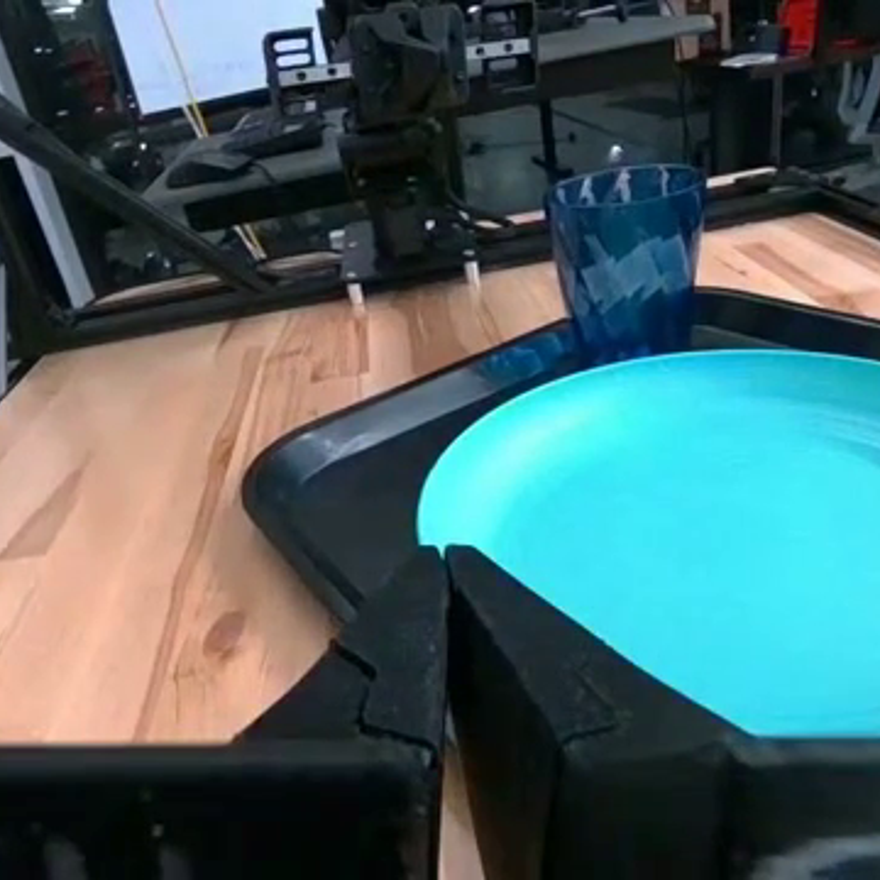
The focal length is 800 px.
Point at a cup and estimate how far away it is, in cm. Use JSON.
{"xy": [622, 211], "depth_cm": 42.3}
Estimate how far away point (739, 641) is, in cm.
28.4
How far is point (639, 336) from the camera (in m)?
0.459
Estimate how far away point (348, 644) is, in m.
0.075
